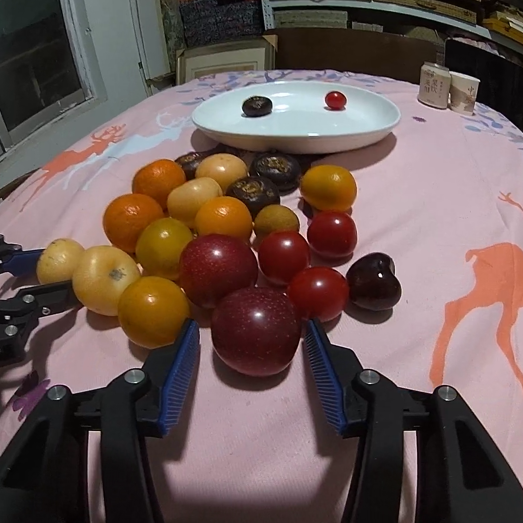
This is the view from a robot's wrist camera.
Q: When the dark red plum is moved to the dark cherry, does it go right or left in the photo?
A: right
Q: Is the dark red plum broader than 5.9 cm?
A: no
